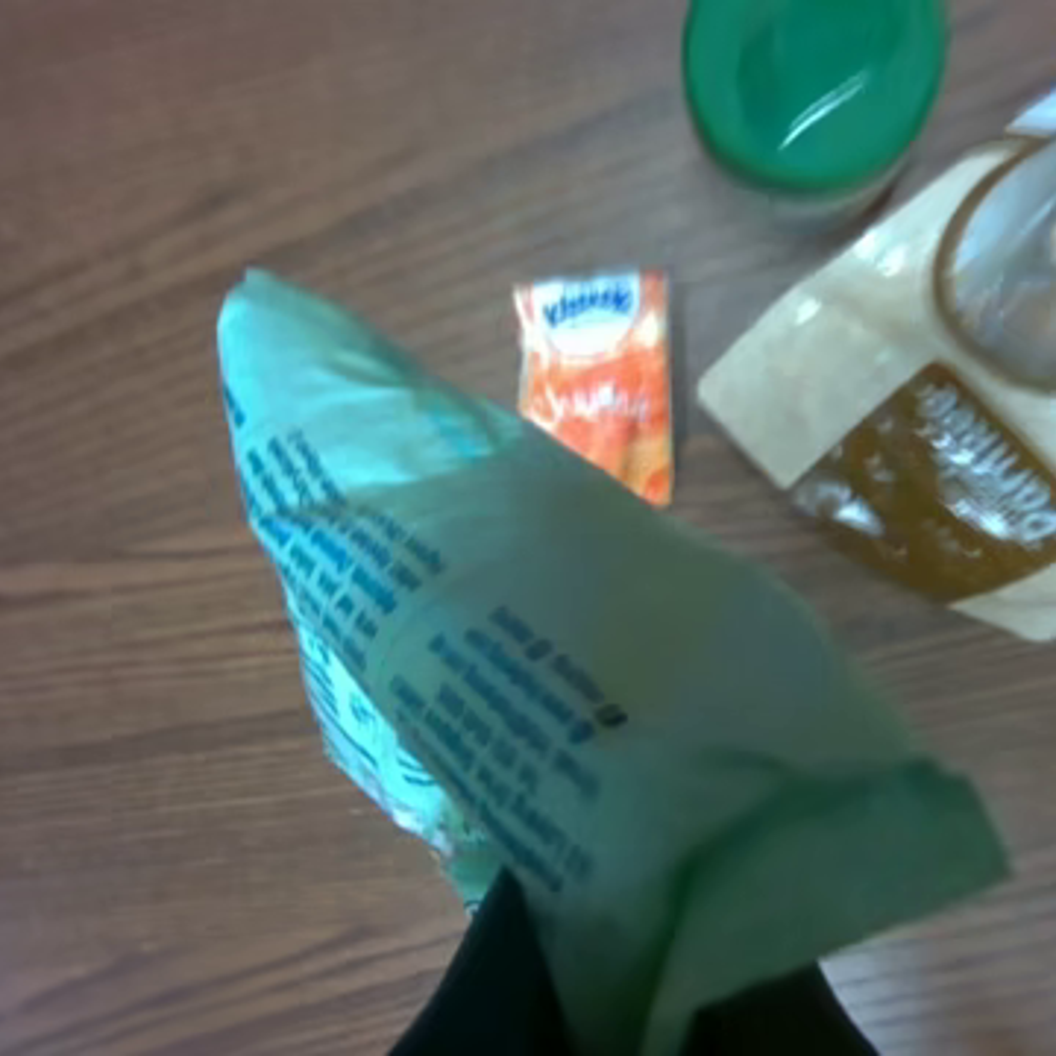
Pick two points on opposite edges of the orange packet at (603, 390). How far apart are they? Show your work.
Physical size ≈ 4.8 cm
Edges: (519, 392), (666, 389)
Size in pixels = √((666 − 519)² + (392 − 389)²) = 147 px
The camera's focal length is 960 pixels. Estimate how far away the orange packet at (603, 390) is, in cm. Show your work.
Depth = focal length × physical size ÷ size in pixels = 960 × 4.8 ÷ 147 = 31.3 cm
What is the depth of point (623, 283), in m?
0.299
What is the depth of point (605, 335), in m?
0.302
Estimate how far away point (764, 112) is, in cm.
23.8
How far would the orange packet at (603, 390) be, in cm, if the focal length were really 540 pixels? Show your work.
Depth = focal length × physical size ÷ size in pixels = 540 × 4.8 ÷ 147 = 17.6 cm
